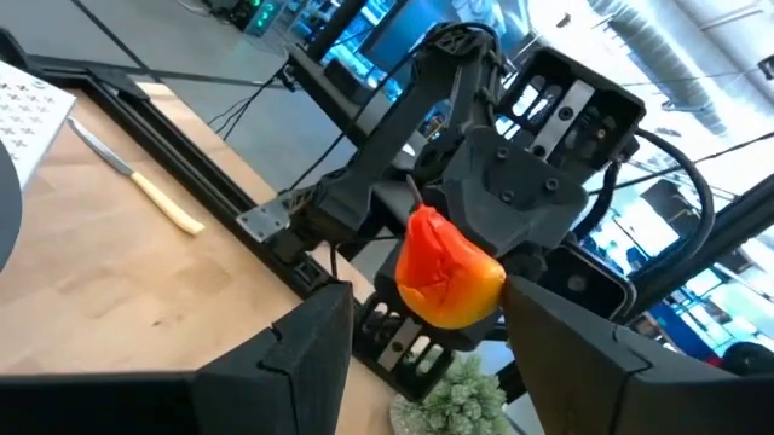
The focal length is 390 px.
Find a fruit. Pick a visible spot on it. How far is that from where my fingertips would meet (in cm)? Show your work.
Where the fingertips would meet: at (426, 289), depth ≈ 11.0 cm
Fruit: at (446, 268), depth ≈ 10.7 cm
Forward = object depth - fingertip depth = 10.7 - 11.0 = -0.3 cm
Right of the fingertips ≈ 0.5 cm
Down from the fingertips ≈ -0.6 cm
Total distance = √(forward² + right² + down²) = √((-0.3)² + 0.5² + (-0.6)²) = 0.8 cm
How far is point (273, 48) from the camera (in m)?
4.830
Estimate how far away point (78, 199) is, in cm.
41.7
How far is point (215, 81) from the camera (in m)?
3.062
